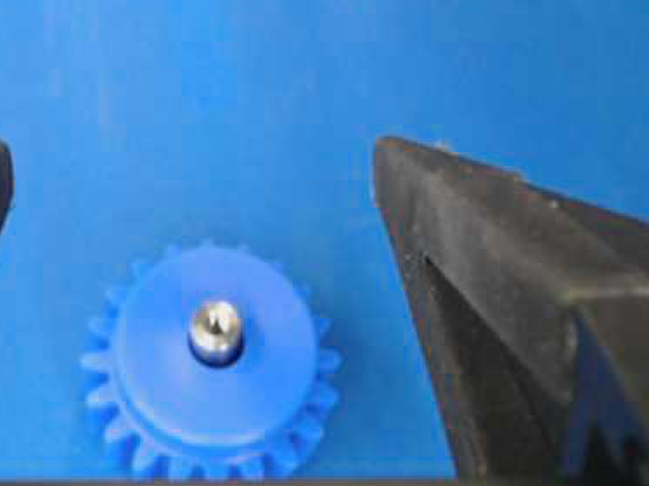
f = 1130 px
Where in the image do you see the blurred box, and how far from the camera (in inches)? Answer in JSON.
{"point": null, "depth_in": null}
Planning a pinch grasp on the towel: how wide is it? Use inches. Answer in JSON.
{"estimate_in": null}
